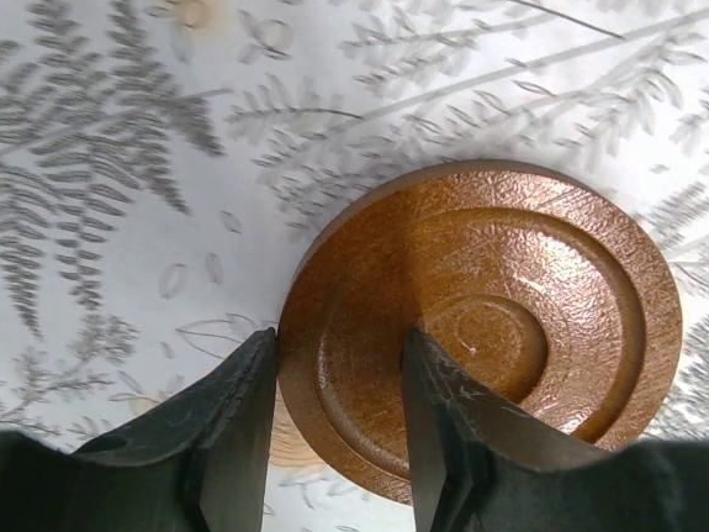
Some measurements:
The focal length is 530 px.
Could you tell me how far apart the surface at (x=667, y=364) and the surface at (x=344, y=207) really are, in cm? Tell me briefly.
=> That's roughly 9.9 cm.
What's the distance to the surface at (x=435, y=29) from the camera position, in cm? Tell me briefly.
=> Maybe 12.4 cm.
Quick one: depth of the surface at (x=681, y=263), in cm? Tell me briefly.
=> Somewhere near 14.3 cm.
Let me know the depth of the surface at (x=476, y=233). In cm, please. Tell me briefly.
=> Maybe 13.4 cm.
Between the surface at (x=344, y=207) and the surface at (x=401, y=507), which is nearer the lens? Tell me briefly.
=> the surface at (x=344, y=207)
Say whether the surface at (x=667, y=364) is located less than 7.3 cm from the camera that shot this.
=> No.
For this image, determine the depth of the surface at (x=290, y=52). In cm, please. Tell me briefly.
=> I'd estimate 12.8 cm.
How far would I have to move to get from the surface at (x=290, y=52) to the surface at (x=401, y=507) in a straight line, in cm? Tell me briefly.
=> 15.2 cm or so.
